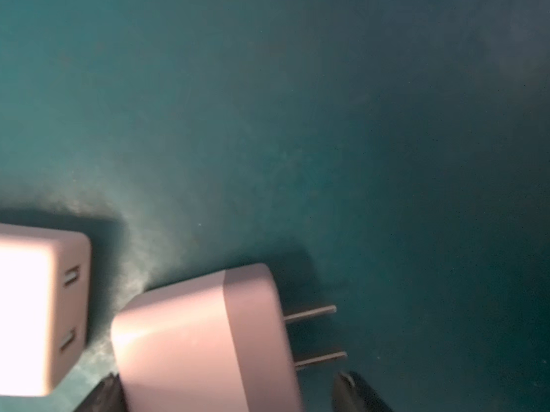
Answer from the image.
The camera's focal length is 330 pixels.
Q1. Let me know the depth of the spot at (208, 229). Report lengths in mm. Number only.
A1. 108

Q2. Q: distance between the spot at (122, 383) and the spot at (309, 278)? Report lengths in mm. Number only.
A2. 64

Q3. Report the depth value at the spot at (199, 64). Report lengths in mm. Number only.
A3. 108

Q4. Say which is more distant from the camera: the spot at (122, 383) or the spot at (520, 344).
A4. spot at (520, 344)

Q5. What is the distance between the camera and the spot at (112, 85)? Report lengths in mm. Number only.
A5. 104

